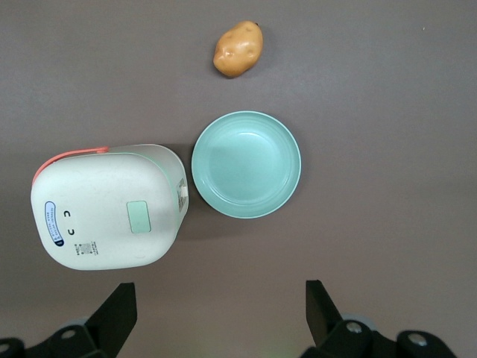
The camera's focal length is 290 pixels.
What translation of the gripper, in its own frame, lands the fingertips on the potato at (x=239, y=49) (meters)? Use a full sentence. Measured from the fingertips in the gripper's frame, the potato at (x=239, y=49) lies 0.005 meters to the right, 0.218 meters up and 0.326 meters forward.
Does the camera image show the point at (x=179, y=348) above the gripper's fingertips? No.
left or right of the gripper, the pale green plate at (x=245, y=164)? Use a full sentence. Measured against the claw, the pale green plate at (x=245, y=164) lies right.
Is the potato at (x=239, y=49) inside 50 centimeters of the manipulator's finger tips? yes
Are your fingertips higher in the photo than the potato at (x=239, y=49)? No.
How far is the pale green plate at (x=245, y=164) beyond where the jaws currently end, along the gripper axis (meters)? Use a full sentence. The fingertips would draw even with the pale green plate at (x=245, y=164) after a forward move of 0.395 meters.
